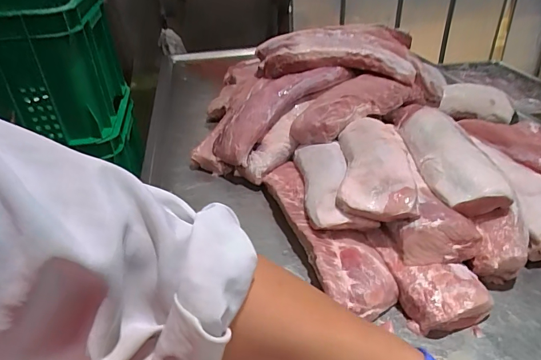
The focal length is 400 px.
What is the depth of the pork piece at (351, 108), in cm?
101.1
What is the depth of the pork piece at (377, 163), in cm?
79.4
